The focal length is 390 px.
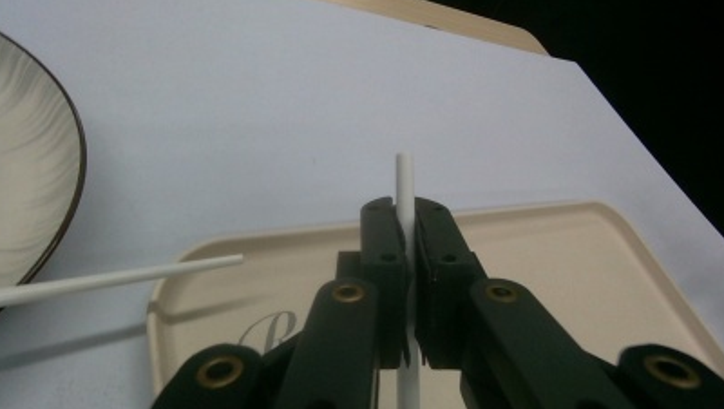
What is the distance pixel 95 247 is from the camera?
0.529ft

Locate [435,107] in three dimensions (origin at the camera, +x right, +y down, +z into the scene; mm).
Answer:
(63, -83, 336)

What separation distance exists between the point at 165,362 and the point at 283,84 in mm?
188

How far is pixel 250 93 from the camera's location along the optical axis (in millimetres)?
249

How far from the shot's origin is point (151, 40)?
237 mm

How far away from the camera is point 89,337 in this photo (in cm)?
14.4

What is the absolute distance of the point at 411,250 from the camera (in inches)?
3.68

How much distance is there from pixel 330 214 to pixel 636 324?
0.246 meters

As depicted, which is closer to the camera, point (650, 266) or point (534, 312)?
point (534, 312)

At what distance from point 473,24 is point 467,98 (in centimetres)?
23.0

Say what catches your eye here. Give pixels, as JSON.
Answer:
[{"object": "stick", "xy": [406, 181]}]

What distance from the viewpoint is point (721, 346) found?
0.301m

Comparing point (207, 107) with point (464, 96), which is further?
point (464, 96)

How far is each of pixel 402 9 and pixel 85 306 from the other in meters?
0.444

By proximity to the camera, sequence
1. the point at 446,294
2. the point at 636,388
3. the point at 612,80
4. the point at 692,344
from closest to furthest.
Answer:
the point at 636,388, the point at 446,294, the point at 692,344, the point at 612,80

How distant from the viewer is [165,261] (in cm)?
17.1

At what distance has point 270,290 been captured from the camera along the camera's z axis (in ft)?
0.592

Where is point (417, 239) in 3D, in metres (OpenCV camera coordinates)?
(0.013, 0.008, 0.092)
